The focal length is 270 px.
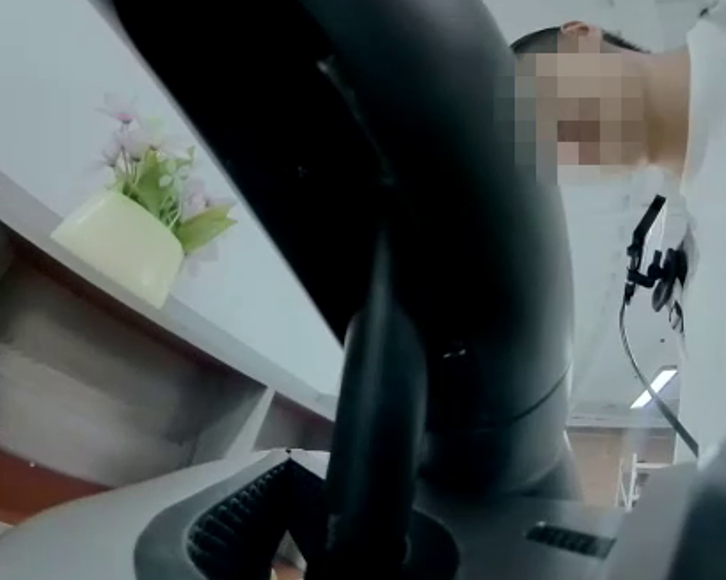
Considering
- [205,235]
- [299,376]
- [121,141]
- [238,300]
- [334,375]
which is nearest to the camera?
[121,141]

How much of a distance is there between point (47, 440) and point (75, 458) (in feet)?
0.14

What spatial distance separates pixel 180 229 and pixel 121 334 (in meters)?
0.16

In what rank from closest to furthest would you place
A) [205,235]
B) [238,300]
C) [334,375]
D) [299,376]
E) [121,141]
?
[121,141] < [205,235] < [238,300] < [299,376] < [334,375]

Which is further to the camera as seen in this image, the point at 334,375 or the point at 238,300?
the point at 334,375

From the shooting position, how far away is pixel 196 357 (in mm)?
271

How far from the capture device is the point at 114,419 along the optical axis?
210mm

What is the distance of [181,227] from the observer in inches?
9.64

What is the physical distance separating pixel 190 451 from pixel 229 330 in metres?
0.19

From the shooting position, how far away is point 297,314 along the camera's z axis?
1.686ft

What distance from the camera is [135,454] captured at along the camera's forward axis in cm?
22.1

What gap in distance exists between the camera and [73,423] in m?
0.17

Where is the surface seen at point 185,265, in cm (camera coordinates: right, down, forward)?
(-24.8, -4.1, 32.6)

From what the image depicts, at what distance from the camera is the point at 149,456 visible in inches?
9.26

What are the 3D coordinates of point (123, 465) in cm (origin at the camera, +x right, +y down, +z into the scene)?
(-28.5, 22.2, 20.3)

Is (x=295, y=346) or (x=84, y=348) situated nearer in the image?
(x=84, y=348)

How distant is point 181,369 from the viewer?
0.30m

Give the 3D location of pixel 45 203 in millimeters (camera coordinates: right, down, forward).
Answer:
(-340, -115, 161)

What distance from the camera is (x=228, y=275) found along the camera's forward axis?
388 mm

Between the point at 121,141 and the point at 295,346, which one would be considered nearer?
the point at 121,141

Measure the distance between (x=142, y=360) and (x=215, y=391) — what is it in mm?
107

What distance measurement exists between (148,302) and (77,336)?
15.4cm
